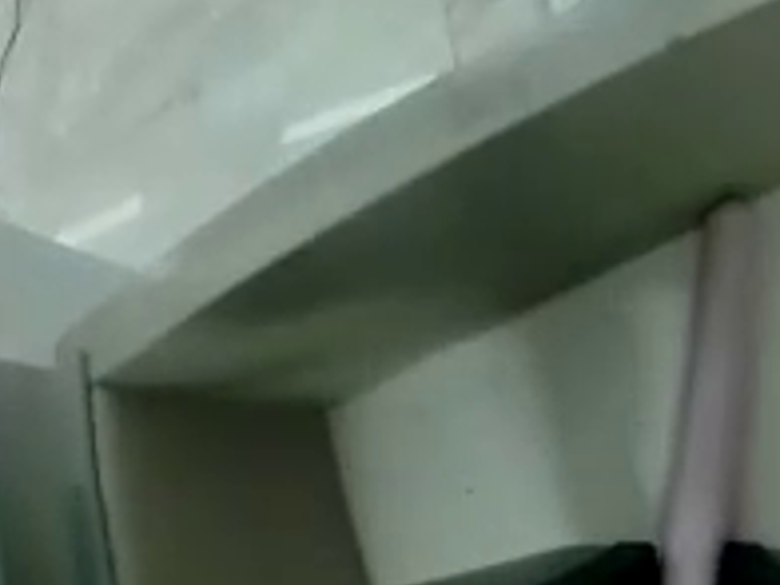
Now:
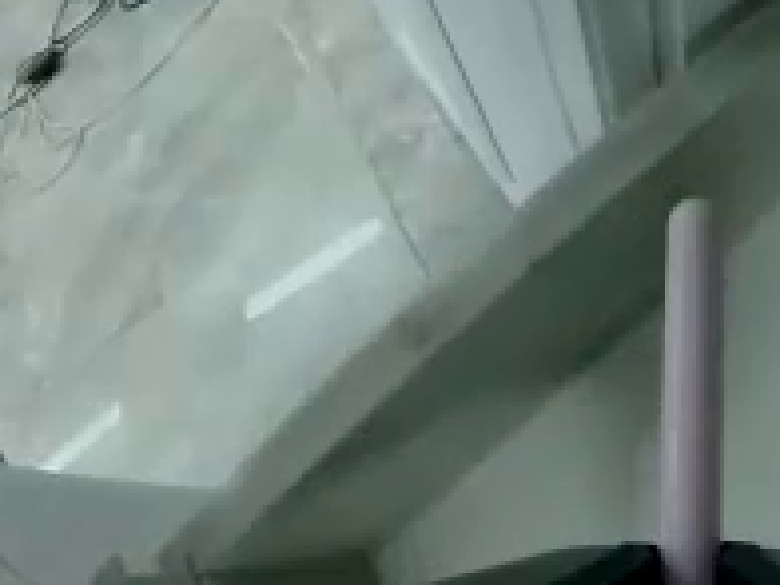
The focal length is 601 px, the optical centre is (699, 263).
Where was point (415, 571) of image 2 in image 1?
[374, 442]
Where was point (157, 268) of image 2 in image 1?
[202, 61]
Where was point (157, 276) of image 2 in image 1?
[200, 69]
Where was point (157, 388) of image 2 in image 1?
[172, 179]
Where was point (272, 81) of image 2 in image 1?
out of view
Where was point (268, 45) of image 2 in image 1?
out of view
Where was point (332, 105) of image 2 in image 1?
out of view
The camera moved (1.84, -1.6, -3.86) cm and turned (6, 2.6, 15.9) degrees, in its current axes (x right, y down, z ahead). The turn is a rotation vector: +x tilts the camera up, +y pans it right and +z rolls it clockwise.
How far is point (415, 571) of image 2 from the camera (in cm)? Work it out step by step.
Same point in image 1: (374, 442)
Lens distortion: too large to triangulate
Estimated depth ~ 16.3 cm
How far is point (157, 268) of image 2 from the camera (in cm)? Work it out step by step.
Same point in image 1: (202, 61)
Lens distortion: too large to triangulate
Estimated depth ~ 75.7 cm
